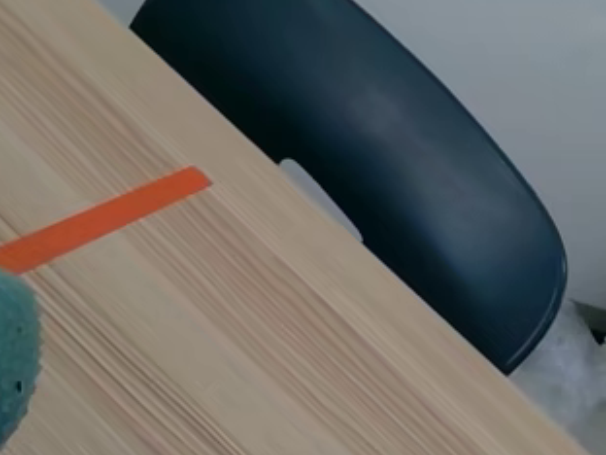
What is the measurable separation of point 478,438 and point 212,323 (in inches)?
7.40

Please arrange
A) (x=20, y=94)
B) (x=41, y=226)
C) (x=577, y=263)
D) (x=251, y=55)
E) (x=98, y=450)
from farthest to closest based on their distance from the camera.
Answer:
(x=577, y=263), (x=251, y=55), (x=20, y=94), (x=41, y=226), (x=98, y=450)

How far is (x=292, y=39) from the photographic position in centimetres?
64.4

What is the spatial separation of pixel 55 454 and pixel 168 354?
83 millimetres

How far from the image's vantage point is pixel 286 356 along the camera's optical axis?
1.519 feet

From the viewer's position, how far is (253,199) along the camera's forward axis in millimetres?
546

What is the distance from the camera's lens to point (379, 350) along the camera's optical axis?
0.499m

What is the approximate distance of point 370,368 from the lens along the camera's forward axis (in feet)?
1.590

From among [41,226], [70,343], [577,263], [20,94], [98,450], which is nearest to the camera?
[98,450]

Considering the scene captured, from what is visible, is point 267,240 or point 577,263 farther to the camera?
point 577,263

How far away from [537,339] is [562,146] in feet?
3.234

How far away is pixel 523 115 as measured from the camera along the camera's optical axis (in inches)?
54.31

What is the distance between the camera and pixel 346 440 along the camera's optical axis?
0.438 meters

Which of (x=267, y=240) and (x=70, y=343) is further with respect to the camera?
(x=267, y=240)

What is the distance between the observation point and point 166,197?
510 millimetres

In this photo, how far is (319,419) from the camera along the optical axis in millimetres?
442

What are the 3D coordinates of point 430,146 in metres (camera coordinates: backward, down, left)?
(-0.613, -0.065, -0.103)

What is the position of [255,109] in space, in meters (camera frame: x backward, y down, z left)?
(-0.652, -0.096, 0.037)

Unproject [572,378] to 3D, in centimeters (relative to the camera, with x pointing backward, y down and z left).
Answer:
(-171.3, 35.5, -63.4)

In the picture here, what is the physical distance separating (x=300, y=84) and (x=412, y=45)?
682 millimetres

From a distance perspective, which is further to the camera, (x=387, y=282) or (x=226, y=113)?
(x=226, y=113)

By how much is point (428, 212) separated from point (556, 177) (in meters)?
0.988

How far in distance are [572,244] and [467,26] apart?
0.631 metres
